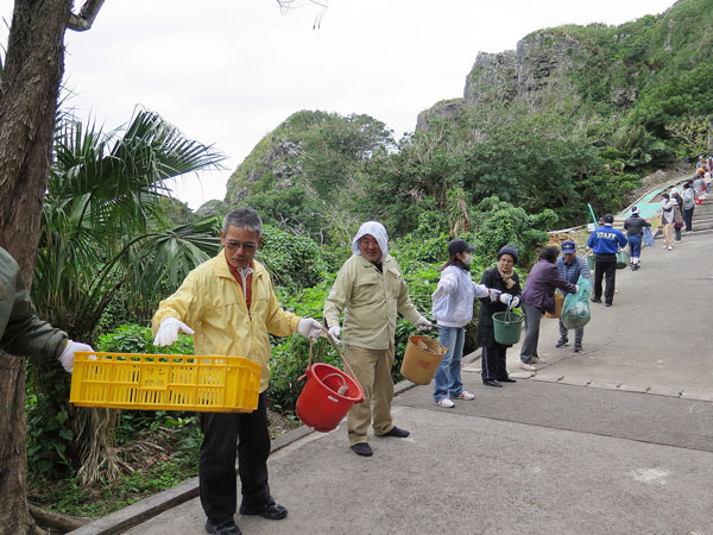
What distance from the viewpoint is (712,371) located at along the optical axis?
660 centimetres

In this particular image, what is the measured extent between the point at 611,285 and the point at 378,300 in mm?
8079

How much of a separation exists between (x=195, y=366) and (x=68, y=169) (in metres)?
2.54

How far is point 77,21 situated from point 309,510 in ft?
12.2

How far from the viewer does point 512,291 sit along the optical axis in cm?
620

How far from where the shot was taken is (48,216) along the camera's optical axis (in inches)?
153

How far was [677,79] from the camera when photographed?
119 feet

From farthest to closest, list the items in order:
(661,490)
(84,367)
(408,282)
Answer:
1. (408,282)
2. (661,490)
3. (84,367)

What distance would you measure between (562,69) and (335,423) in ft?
200

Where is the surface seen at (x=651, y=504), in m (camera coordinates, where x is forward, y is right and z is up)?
(3.34, 1.87, -1.50)

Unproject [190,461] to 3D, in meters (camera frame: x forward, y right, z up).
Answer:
(4.55, -1.43, -1.67)

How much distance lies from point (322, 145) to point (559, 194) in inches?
1035

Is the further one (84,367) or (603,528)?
(603,528)

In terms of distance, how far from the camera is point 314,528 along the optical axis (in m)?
3.15

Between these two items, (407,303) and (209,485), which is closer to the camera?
(209,485)

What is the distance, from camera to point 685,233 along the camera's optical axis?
63.9 feet

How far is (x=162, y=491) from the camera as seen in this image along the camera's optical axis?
3.81 metres

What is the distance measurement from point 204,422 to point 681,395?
17.3 ft

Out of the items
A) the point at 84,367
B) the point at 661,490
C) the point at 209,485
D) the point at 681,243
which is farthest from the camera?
the point at 681,243

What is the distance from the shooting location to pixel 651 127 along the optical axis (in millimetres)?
34062

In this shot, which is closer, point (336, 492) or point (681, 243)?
point (336, 492)

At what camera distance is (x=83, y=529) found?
3.16 meters

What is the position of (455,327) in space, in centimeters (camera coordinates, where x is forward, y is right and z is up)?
(541, 102, -61)
